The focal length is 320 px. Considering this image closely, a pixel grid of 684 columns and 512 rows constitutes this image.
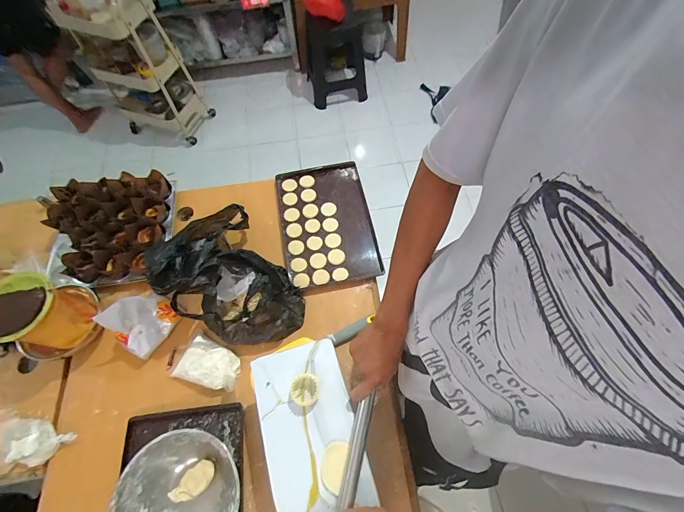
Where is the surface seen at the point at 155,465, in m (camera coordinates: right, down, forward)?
(-0.351, 0.394, 0.606)

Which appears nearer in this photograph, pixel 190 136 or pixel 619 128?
pixel 619 128

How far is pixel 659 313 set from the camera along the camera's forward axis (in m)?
0.171

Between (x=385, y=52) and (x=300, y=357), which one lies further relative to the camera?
(x=385, y=52)

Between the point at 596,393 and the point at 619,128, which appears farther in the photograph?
the point at 596,393

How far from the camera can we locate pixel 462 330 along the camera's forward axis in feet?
1.192

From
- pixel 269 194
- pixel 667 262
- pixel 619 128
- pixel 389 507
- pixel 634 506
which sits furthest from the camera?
pixel 269 194

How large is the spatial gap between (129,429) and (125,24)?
4.971ft

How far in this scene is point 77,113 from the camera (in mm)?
1727

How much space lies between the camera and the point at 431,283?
46.4cm

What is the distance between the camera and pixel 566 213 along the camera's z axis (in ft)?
0.749

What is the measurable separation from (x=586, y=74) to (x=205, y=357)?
2.496ft

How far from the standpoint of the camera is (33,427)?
26.80 inches

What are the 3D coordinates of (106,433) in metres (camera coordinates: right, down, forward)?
(-0.500, 0.375, 0.684)

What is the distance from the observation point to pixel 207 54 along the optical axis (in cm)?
193.3

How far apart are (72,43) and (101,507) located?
68.49 inches

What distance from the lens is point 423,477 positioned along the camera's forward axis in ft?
2.404

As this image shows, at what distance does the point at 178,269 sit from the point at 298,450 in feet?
1.387

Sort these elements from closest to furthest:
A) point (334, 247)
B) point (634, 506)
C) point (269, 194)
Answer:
point (634, 506), point (334, 247), point (269, 194)

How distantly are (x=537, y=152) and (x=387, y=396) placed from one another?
0.598 m

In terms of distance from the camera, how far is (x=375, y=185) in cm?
203.1

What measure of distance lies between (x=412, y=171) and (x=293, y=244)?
1.404 meters

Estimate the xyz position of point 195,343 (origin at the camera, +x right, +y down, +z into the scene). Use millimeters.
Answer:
(-333, 199, 735)
